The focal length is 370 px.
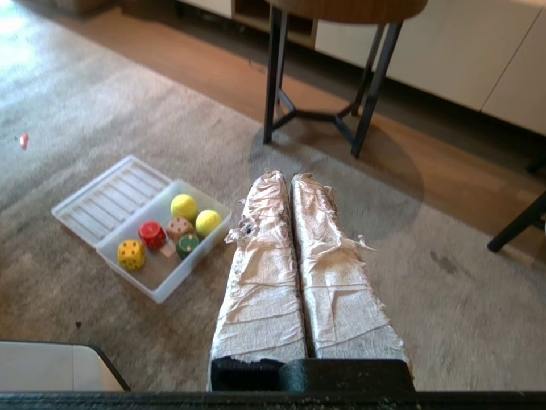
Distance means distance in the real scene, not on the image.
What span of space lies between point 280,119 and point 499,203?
2.246 ft

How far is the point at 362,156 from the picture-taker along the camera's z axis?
1150mm

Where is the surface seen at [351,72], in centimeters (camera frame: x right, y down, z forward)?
(30.9, -52.4, 146.3)

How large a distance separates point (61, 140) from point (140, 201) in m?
0.38

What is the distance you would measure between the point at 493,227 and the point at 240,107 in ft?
2.79

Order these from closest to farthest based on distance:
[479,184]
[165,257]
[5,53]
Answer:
[165,257] → [479,184] → [5,53]

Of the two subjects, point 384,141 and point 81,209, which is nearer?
point 81,209

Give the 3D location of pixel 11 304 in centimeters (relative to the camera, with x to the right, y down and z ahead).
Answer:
(-57.4, 21.8, 77.3)

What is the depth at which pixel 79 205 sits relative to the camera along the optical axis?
95.1 cm

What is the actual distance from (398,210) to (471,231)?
19.4cm

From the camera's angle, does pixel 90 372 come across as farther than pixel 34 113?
No

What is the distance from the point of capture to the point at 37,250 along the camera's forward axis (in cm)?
85.8

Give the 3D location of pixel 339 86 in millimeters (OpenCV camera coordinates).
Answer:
(250, -444, 1395)

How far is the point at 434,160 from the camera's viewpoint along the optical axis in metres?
1.17

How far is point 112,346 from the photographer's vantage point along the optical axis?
0.73 m

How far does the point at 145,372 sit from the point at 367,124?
0.83 m

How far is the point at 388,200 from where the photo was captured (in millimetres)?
1043

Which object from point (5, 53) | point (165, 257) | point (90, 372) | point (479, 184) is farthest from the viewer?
point (5, 53)

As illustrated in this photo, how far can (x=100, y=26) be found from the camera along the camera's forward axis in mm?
1581

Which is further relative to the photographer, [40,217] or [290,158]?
[290,158]

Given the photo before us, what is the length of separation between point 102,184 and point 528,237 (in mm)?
1168

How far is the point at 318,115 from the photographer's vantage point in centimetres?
118.4

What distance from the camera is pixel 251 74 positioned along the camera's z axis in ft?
4.62
